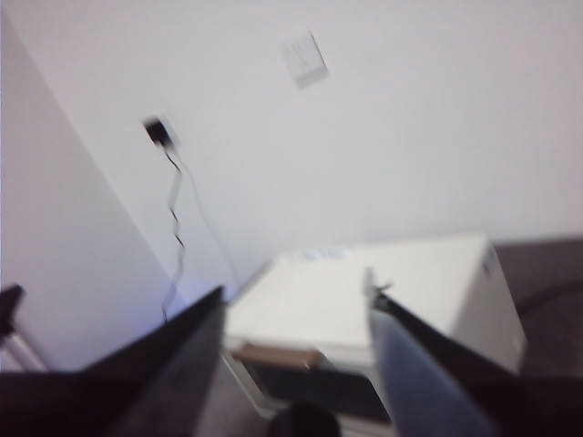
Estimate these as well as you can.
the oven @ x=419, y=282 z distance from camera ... 47.5 cm.
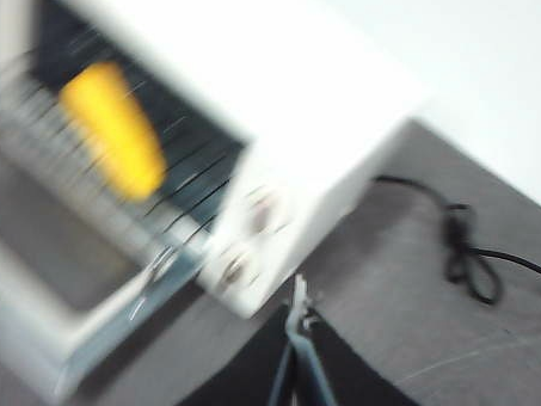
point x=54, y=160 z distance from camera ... 52.9 cm.
